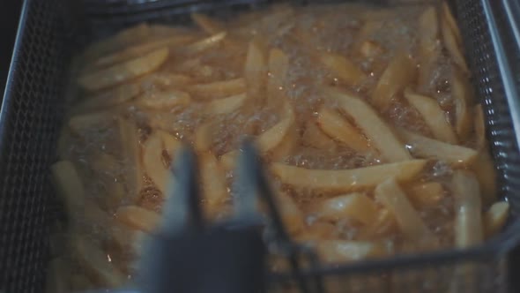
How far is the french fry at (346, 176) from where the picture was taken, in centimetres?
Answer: Around 55.7 centimetres.
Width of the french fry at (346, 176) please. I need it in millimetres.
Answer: 12 millimetres, roughly.
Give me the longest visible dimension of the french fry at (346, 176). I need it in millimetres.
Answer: Best guess, 82 millimetres.
